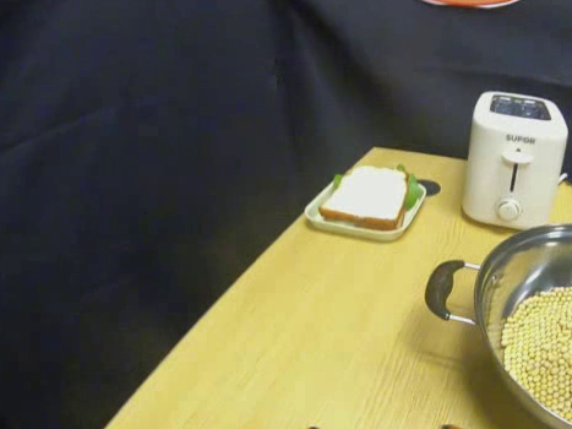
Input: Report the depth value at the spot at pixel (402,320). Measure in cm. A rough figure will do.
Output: 33 centimeters
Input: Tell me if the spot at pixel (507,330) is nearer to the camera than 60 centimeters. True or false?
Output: True
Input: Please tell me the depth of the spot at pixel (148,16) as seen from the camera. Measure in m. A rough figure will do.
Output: 0.58 meters
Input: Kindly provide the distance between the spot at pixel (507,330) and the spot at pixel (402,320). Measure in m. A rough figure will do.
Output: 0.10 meters
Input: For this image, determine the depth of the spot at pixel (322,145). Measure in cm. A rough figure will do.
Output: 84 centimeters
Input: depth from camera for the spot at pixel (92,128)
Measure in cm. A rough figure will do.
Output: 59 centimeters
